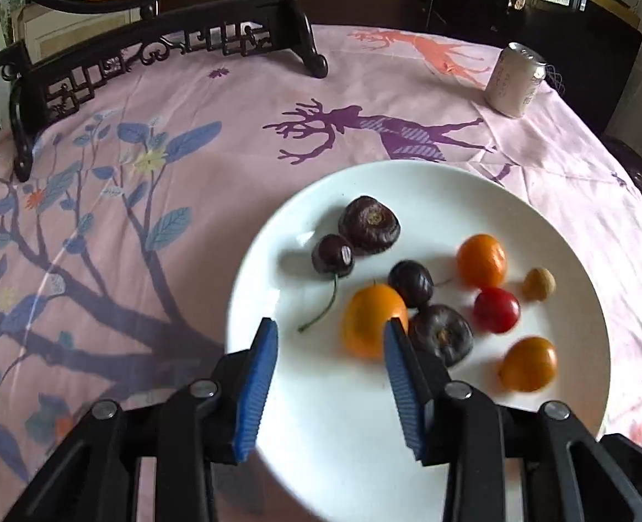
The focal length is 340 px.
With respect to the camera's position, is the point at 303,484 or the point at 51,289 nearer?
the point at 303,484

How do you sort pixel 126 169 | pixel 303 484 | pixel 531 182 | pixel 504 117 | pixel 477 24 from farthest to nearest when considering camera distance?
pixel 477 24 > pixel 504 117 > pixel 531 182 > pixel 126 169 > pixel 303 484

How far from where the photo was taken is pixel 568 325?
7.84 inches

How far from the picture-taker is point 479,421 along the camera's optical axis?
0.066m

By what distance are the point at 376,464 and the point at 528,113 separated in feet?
1.509

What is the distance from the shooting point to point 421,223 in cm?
24.1

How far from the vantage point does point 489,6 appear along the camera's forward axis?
1718 millimetres

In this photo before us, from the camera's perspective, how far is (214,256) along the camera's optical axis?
0.223 metres

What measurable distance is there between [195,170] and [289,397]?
19.4 centimetres

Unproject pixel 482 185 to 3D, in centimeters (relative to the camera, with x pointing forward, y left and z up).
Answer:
(24.0, -12.7, 5.8)

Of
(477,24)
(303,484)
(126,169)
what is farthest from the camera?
(477,24)

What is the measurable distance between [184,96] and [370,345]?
1.074 ft

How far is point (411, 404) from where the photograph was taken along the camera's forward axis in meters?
0.080

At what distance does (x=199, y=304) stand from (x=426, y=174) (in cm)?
18.6

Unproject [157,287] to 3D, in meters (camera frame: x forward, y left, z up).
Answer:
(0.210, 0.110, -0.019)

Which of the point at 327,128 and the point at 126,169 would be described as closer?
the point at 126,169

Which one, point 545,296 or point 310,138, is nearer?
point 545,296

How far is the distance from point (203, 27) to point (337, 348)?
37.1 cm

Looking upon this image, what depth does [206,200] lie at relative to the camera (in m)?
0.247

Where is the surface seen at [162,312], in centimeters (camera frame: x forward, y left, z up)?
(20.1, 10.2, -3.4)

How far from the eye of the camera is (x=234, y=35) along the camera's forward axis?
1.130 ft

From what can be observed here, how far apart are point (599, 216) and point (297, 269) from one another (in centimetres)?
33.0

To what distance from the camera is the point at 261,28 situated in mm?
353
